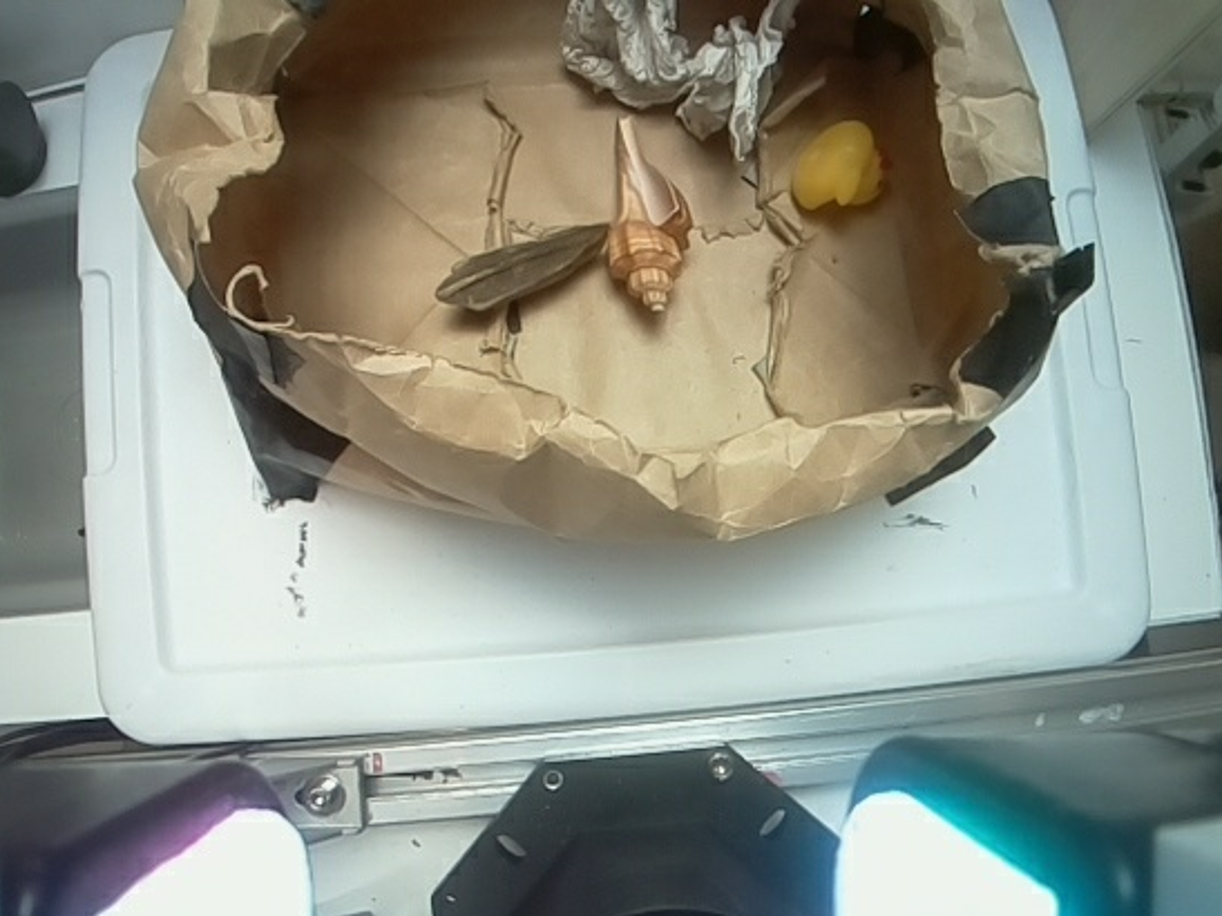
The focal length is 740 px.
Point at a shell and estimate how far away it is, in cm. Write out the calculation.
Position in the image: (646, 244)
Edges: (617, 212), (690, 218)
Size in the image = √((690 − 617)² + (218 − 212)²) = 73 px
Real size ≈ 2.7 cm
Depth = focal length × real size ÷ size in the image = 740 × 2.7 ÷ 73 = 27.4 cm
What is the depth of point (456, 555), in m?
0.282
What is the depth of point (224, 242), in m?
0.177
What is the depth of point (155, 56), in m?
0.294
